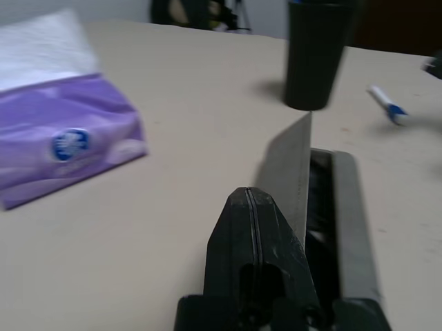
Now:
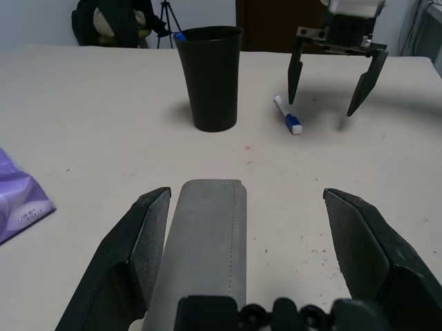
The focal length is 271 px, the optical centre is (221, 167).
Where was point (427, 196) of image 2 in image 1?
out of view
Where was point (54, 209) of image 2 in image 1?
[146, 154]
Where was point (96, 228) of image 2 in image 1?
[189, 178]
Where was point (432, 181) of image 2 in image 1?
out of view
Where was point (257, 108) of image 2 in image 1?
[351, 95]
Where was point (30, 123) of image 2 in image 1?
[118, 79]
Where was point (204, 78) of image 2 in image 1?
[311, 48]
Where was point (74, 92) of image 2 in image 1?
[157, 59]
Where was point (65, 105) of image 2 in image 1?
[150, 69]
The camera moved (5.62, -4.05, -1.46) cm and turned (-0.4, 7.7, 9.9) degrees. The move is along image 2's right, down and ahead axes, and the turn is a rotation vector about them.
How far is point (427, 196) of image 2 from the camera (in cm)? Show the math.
Match in image 1: out of view, so can't triangulate
Estimated depth: about 24.7 cm
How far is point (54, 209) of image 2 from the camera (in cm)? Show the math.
Match in image 1: (146, 154)
Lens distortion: small
Corrected for the turn = (146, 154) rotated by (0.4, -7.7, -9.9) degrees = (104, 168)
Parallax in x = 104 - 54 = 50 px
Pixels from centre = 104 - 221 = -117 px
Depth = (focal length * move right - pixels from centre * move ahead) / parallax = (271 * 5.62 - (-117) * (-1.46)) / 50 = (1523.02 - 170.82) / 50 = 1352.2 / 50 = 27.0 cm
